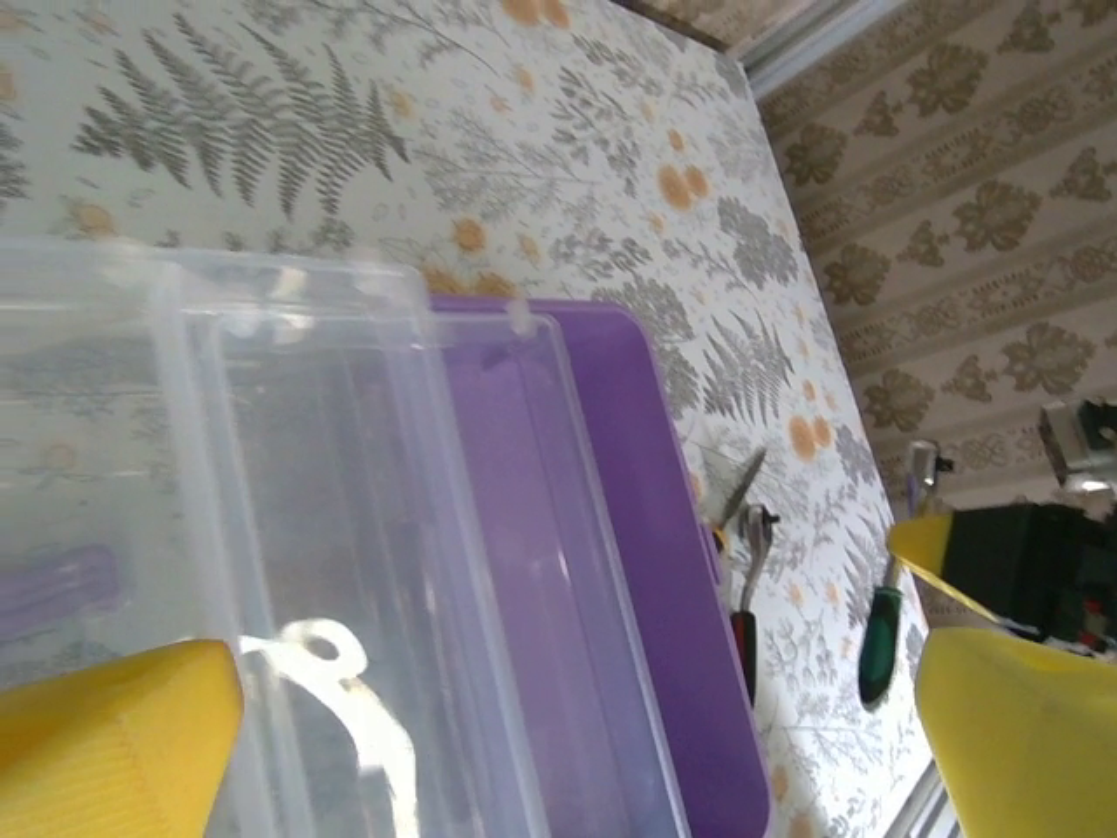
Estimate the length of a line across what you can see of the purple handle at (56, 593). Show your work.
True span ≈ 1.9 cm
Opposite edges: (46, 561), (64, 618)
Span in pixels = sqrt((64 - 46)^2 + (618 - 561)^2) = 60 px
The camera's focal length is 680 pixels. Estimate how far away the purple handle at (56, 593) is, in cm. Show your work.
Distance from the camera = focal length * true span / span in pixels = 680 * 1.9 / 60 = 21.5 cm
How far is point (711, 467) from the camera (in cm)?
48.7
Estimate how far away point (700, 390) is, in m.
0.503
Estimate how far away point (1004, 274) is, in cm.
62.7
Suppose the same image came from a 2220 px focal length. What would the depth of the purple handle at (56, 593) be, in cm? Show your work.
Distance from the camera = focal length * true span / span in pixels = 2220 * 1.9 / 60 = 70.3 cm
